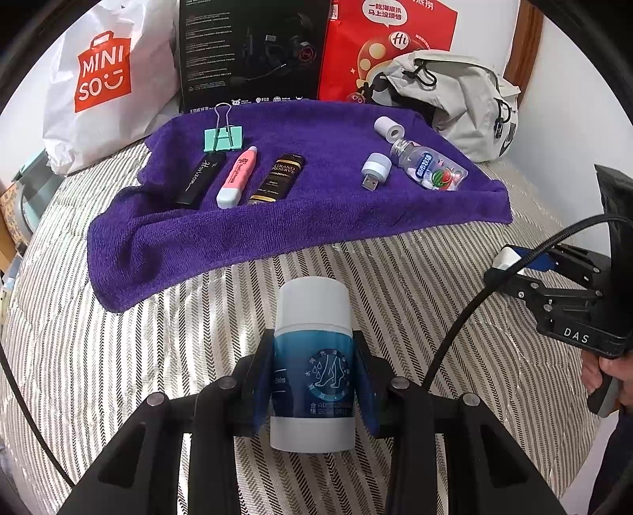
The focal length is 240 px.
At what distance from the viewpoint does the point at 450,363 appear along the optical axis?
12.5 cm

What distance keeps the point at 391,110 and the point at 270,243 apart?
0.959ft

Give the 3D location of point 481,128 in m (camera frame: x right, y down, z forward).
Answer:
(0.250, -0.216, 0.247)

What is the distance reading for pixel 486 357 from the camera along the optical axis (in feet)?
0.418

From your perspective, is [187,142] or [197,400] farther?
[187,142]

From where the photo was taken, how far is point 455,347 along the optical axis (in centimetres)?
13.1

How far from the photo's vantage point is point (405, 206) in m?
0.155

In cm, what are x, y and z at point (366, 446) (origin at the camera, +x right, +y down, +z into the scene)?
(2.7, 8.6, 9.7)

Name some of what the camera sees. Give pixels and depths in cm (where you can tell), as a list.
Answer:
- charger (505, 256): 15.7 cm
- red bag (387, 40)
- binder clip (222, 139): 21.4 cm
- white Miniso bag (98, 79)
- black box (253, 52)
- balm stick (312, 357): 9.0 cm

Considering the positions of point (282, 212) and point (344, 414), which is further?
point (282, 212)

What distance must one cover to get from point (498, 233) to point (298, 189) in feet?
0.708

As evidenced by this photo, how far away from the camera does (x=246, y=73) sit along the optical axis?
25.2cm

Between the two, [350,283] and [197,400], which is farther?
[350,283]

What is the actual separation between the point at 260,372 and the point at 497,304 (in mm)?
182

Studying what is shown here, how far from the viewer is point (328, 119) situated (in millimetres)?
270

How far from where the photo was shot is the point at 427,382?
11.8cm

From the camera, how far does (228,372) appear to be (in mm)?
114

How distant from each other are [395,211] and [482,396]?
0.138m
